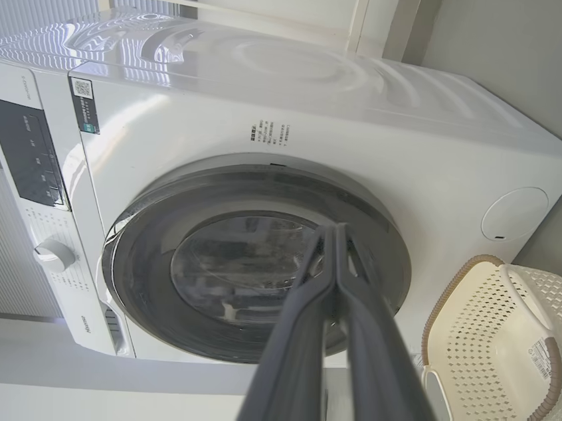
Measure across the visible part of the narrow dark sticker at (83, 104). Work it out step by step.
Physical span ≈ 6.1 cm
Opposite edges: (79, 77), (88, 132)
Span in the image = sqrt((88 - 79)^2 + (132 - 77)^2) = 56 px
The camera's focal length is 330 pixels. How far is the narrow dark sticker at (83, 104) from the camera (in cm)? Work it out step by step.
Distance from the camera = focal length * physical span / span in the image = 330 * 6.1 / 56 = 35.9 cm
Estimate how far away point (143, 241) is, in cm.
42.1
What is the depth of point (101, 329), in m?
0.570
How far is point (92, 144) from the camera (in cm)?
37.2
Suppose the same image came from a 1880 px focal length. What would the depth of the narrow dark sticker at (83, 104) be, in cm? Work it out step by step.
Distance from the camera = focal length * physical span / span in the image = 1880 * 6.1 / 56 = 204.8 cm
